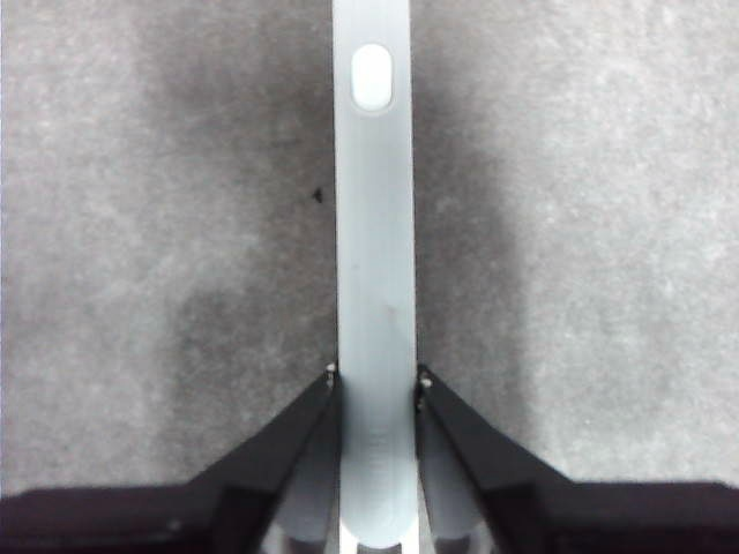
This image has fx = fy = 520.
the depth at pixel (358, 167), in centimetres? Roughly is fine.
12 centimeters

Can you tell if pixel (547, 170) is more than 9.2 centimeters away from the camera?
yes

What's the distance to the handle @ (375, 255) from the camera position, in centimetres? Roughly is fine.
12 centimeters

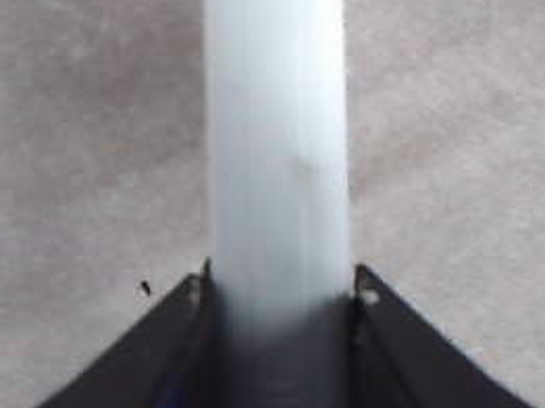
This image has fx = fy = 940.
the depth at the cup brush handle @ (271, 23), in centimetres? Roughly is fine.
11 centimeters

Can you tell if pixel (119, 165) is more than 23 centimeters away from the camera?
yes

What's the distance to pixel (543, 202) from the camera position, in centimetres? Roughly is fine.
32 centimeters

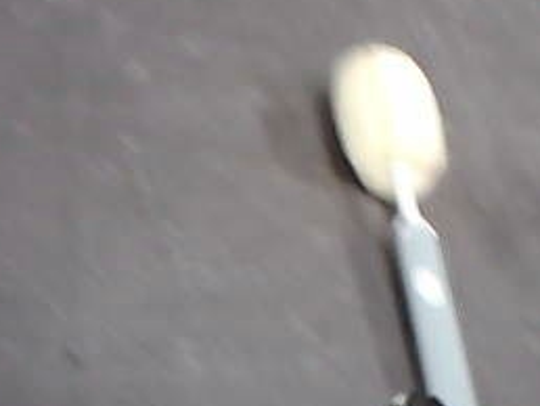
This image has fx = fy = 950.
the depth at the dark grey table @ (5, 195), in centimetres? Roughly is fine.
43 centimeters

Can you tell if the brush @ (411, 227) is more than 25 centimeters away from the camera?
yes

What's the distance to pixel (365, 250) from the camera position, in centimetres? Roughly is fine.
46 centimeters

